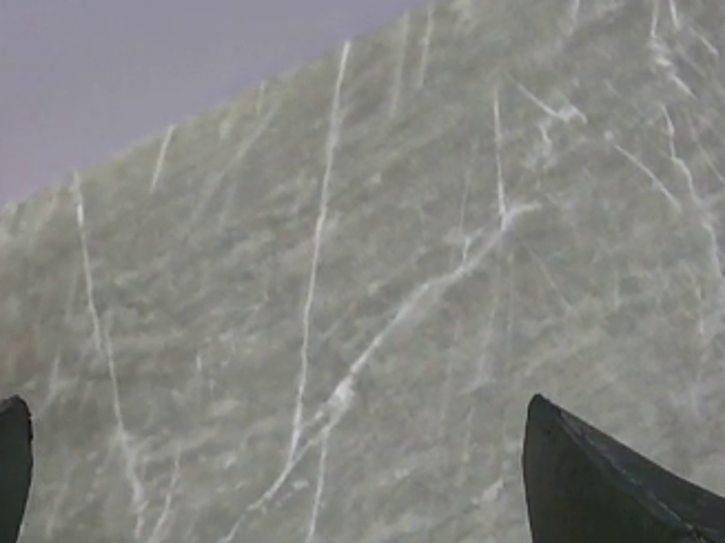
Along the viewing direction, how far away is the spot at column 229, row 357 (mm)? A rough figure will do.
530 millimetres
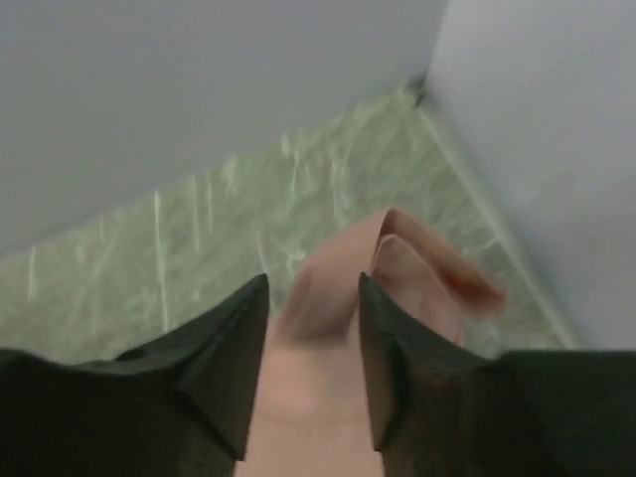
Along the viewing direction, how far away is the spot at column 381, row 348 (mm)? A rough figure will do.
85 millimetres
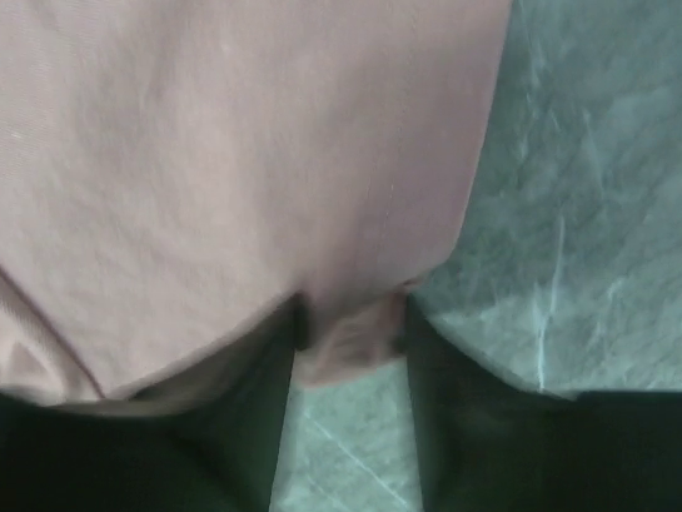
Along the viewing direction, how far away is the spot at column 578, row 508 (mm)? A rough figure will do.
33 millimetres
